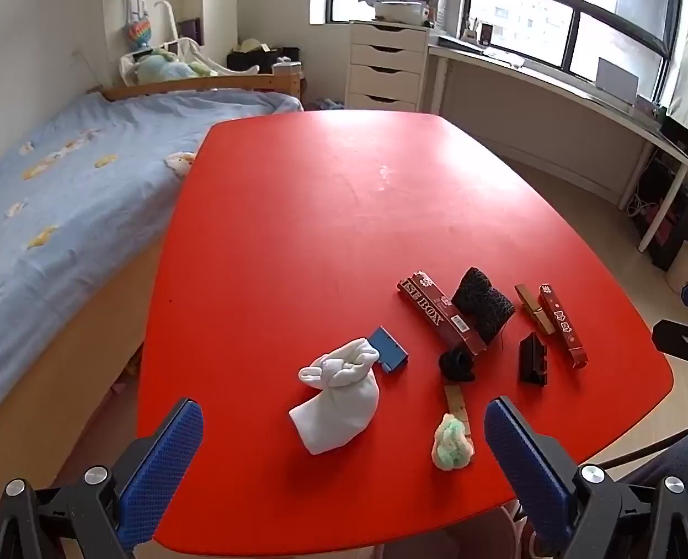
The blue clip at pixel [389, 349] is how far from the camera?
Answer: Roughly 242mm.
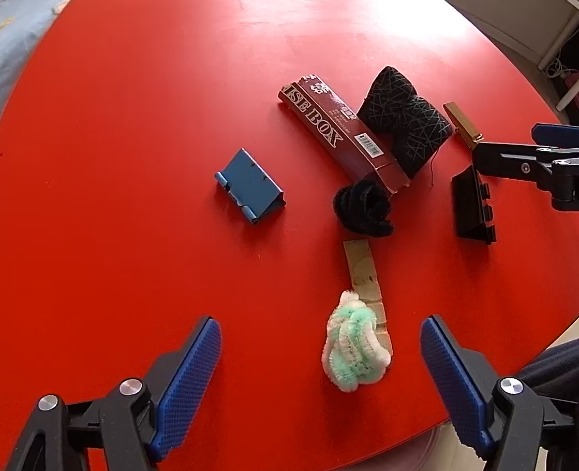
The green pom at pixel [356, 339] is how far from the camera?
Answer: Roughly 108mm.
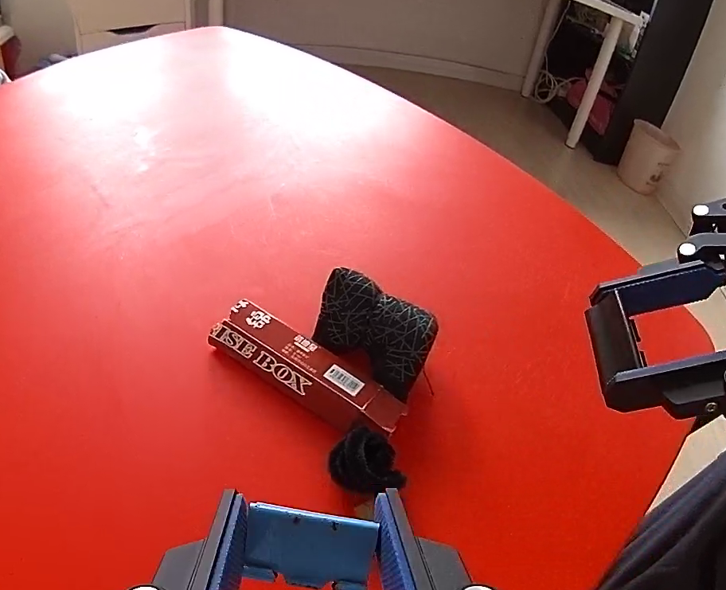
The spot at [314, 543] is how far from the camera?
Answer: Roughly 103mm.
